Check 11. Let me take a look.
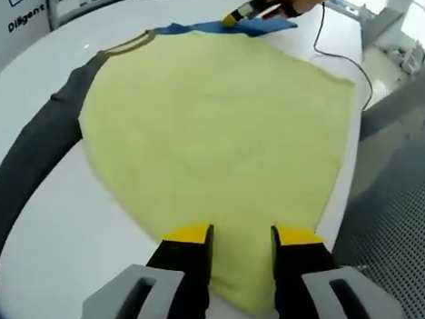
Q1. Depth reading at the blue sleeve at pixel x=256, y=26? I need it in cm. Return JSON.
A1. {"estimate_cm": 40.1}

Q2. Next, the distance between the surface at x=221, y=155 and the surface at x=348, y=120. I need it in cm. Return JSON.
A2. {"estimate_cm": 18.8}

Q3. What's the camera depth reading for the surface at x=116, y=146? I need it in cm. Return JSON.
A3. {"estimate_cm": 18.2}

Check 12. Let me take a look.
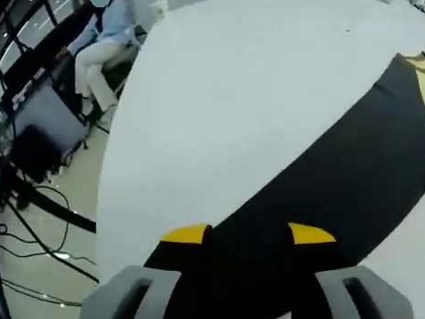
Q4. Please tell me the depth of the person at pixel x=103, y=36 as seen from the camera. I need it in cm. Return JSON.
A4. {"estimate_cm": 128.3}

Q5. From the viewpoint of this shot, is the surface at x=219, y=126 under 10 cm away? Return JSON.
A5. {"estimate": false}

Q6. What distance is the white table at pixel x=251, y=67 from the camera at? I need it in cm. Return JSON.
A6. {"estimate_cm": 26.0}

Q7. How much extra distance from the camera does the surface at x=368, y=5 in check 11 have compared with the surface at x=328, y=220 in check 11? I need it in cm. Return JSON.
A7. {"estimate_cm": 225.3}

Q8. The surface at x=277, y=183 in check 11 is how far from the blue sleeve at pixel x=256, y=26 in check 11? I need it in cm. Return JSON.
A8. {"estimate_cm": 43.4}

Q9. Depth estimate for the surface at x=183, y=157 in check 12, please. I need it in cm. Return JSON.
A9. {"estimate_cm": 20.8}

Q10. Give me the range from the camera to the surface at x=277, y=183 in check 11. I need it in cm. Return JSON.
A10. {"estimate_cm": 16.5}

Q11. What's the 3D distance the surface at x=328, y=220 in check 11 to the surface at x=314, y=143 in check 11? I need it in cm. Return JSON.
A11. {"estimate_cm": 8.9}

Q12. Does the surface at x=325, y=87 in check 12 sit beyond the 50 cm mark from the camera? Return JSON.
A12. {"estimate": false}

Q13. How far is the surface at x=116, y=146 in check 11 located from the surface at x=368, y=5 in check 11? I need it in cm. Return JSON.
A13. {"estimate_cm": 591.8}

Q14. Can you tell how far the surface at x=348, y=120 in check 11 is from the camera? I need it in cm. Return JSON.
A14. {"estimate_cm": 21.6}

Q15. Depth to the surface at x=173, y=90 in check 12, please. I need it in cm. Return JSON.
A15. {"estimate_cm": 28.2}

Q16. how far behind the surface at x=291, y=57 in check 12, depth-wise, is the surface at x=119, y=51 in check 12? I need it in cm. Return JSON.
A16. {"estimate_cm": 110.6}

